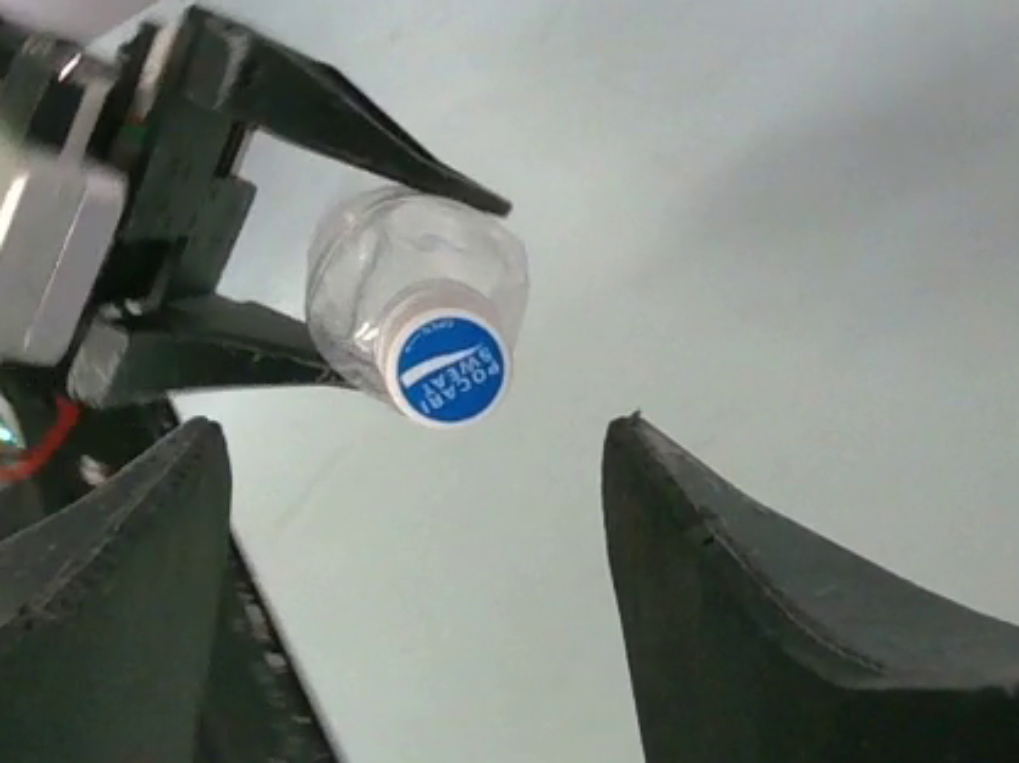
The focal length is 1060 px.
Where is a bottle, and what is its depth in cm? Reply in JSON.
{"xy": [419, 270], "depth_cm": 27.1}
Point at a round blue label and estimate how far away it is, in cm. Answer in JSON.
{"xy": [448, 363], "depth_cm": 23.6}
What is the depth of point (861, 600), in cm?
8.2
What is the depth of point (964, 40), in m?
0.574
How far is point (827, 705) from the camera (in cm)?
6.4
